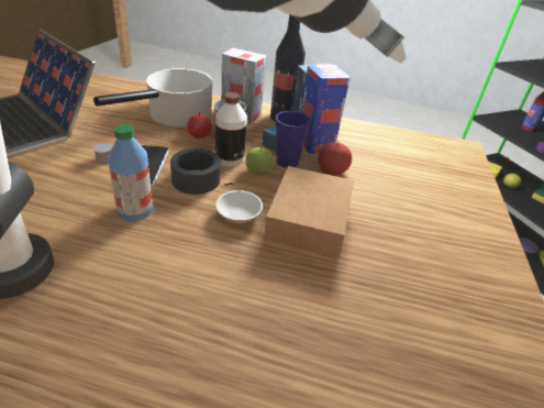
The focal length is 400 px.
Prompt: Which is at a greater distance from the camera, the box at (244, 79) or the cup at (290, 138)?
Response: box

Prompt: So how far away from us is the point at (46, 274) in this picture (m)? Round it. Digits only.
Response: 0.61

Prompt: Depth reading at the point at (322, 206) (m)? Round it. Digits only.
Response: 0.73

